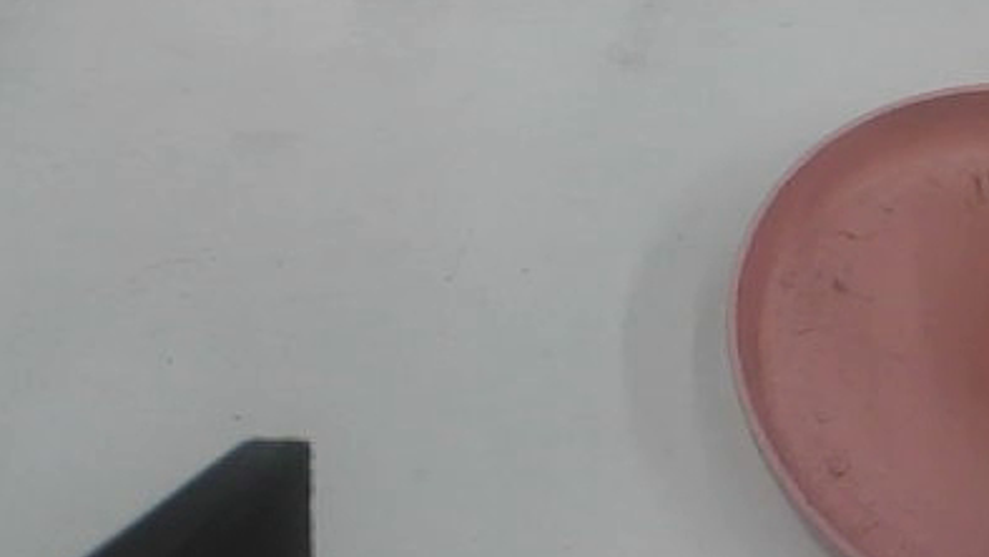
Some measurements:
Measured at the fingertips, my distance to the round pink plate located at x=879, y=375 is 29 cm.
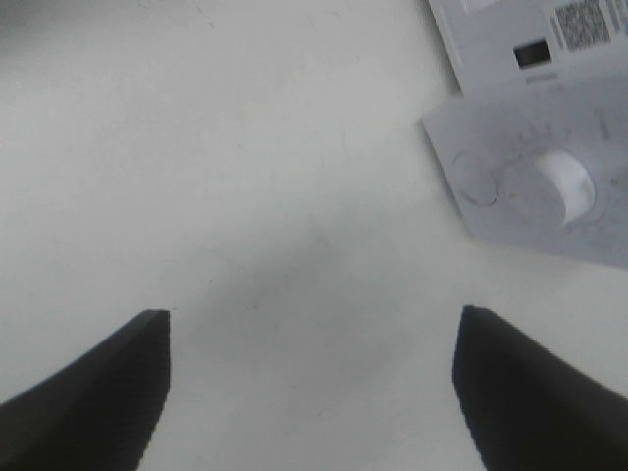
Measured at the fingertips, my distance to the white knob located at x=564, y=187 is 15 cm.
